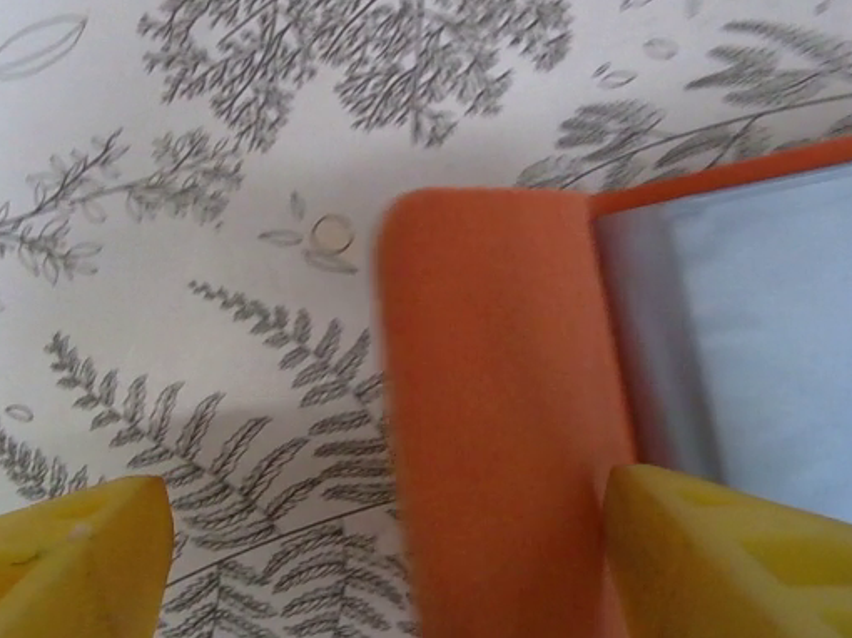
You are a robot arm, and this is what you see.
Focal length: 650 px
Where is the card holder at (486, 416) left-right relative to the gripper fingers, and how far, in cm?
Around 1.5 cm to the right.

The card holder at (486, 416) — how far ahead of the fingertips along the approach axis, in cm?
About 0.8 cm, forward only.

